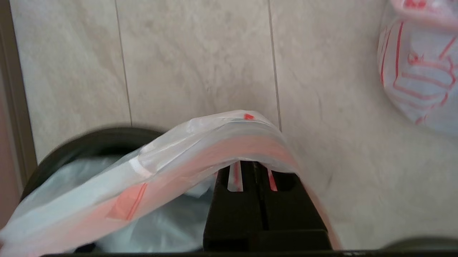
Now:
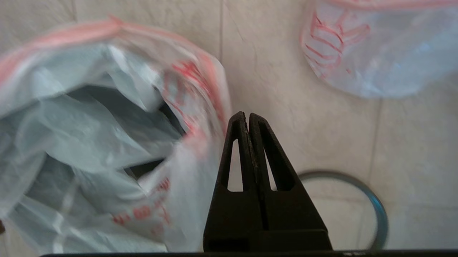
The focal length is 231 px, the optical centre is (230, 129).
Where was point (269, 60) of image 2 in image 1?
[338, 105]
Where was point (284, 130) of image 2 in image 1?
[368, 186]
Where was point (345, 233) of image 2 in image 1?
out of view
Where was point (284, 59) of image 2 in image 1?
[357, 102]
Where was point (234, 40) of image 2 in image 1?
[292, 87]
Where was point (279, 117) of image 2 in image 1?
[359, 170]
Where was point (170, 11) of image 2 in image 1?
[218, 67]
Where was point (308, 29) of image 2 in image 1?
[394, 66]
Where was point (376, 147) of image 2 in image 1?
out of view
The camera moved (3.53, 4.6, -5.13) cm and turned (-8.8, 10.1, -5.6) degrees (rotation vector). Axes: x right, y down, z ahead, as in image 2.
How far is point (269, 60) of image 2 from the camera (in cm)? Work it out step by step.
Same point in image 1: (338, 105)
Lens distortion: small
Corrected for the turn = (338, 105) rotated by (8.8, -10.1, 5.6) degrees = (297, 79)
Parallax in x = 297 - 269 = 28 px
Pixels from centre = 297 - 230 = 67 px
Depth = (focal length * move right - pixels from centre * move ahead) / parallax = (231 * 3.53 - 67 * (-5.13)) / 28 = (815.43 - (-343.71)) / 28 = 1159.14 / 28 = 41.4 cm
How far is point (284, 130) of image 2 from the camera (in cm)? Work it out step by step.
Same point in image 1: (368, 186)
Lens distortion: small
Corrected for the turn = (368, 186) rotated by (8.8, -10.1, 5.6) degrees = (311, 156)
Parallax in x = 311 - 284 = 27 px
Pixels from centre = 311 - 230 = 81 px
Depth = (focal length * move right - pixels from centre * move ahead) / parallax = (231 * 3.53 - 81 * (-5.13)) / 27 = (815.43 - (-415.53)) / 27 = 1230.96 / 27 = 45.6 cm
